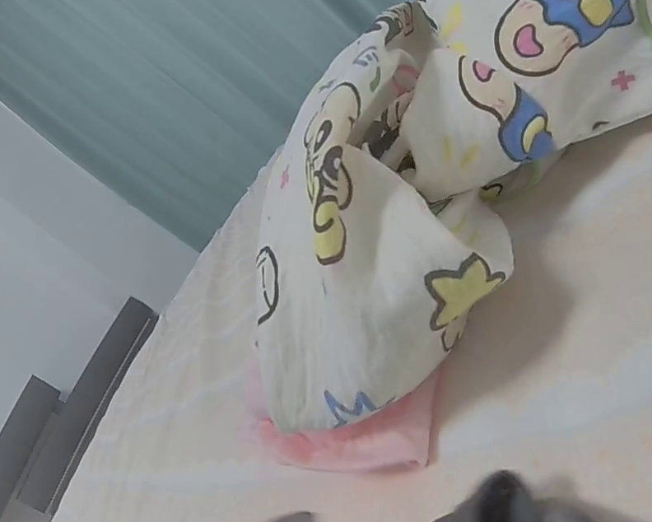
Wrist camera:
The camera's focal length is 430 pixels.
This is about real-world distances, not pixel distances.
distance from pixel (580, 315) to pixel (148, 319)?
2.460 m
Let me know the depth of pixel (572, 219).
0.126 m
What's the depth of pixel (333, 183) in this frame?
0.107 m
